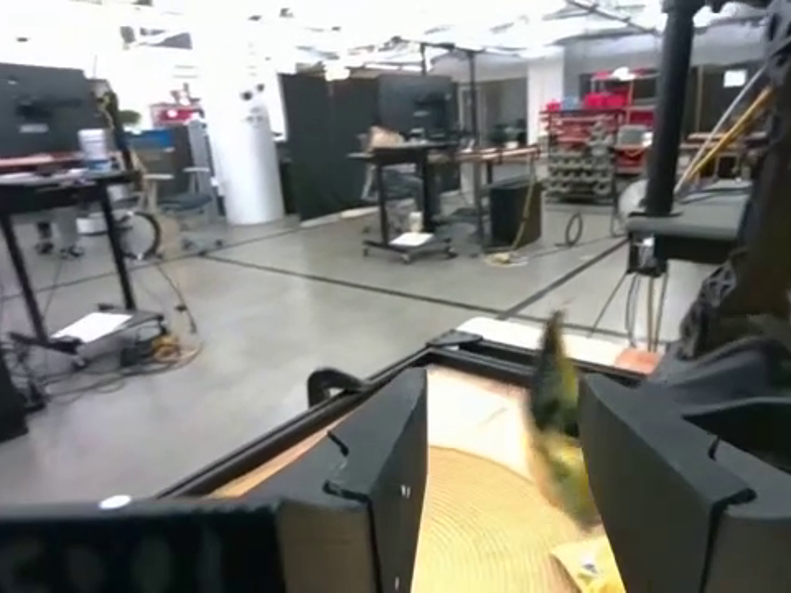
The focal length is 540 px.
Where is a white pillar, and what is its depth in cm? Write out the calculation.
Position in the image: (228, 73)
Edge pixels: (206, 118), (264, 107)
Apparent size = sqrt((264 - 206)^2 + (118 - 107)^2) = 59 px
Actual size ≈ 61.7 cm
Depth = focal length * actual size / apparent size = 540 * 61.7 / 59 = 564.7 cm
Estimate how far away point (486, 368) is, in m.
0.693
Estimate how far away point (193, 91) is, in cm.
572.5
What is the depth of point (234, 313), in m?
3.586
